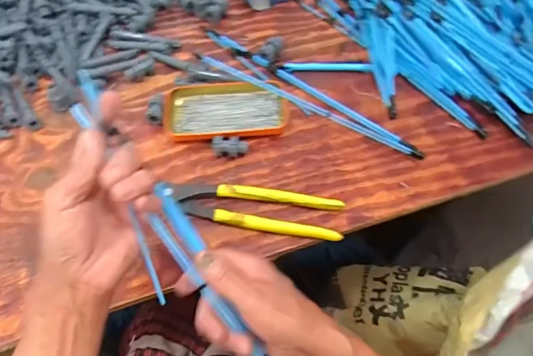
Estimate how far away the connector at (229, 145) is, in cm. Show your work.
Edges: (211, 146), (248, 147)
True size ≈ 4.4 cm
Size in the image = sqrt((248 - 211)^2 + (147 - 146)^2) = 37 px
Focal length ≈ 410 px
Depth = focal length * true size / size in the image = 410 * 4.4 / 37 = 48.8 cm
